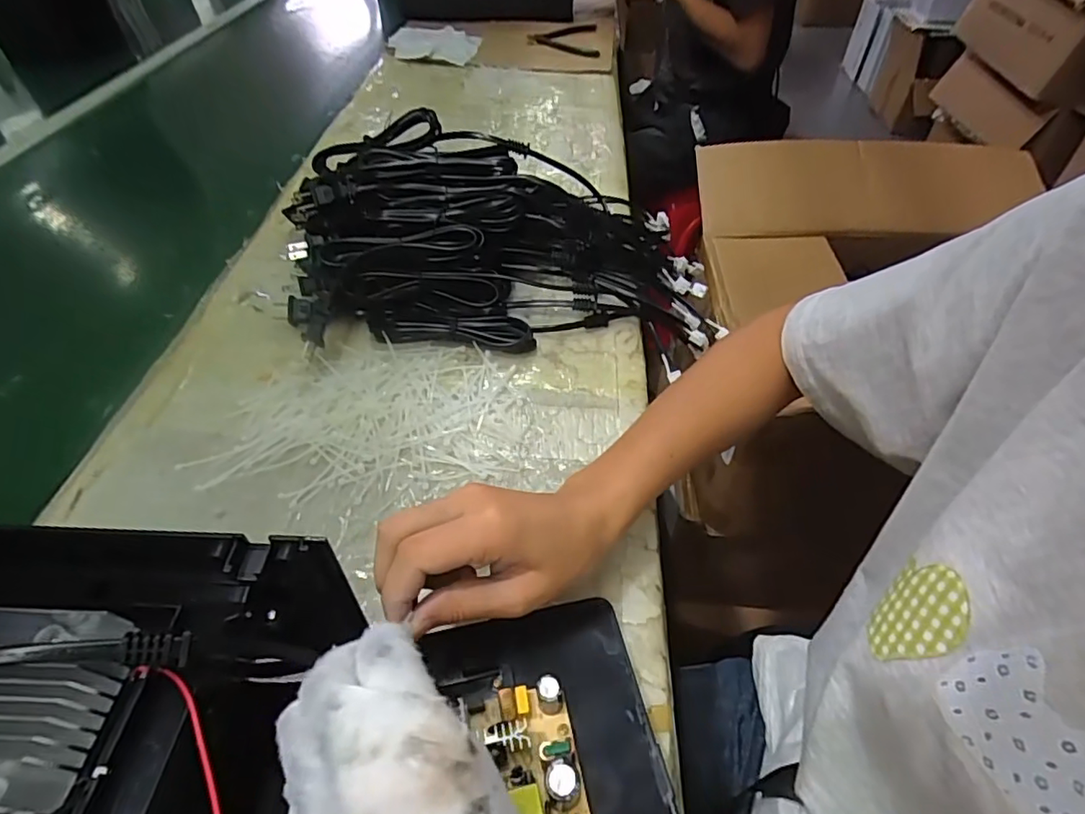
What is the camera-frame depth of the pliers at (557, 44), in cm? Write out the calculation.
Edges: (527, 36), (599, 56)
True size parallel to the image plane ≈ 14.1 cm
Apparent size = sqrt((599 - 527)^2 + (56 - 36)^2) = 75 px
Focal length ≈ 570 px
Distance = focal length * true size / apparent size = 570 * 14.1 / 75 = 107.2 cm
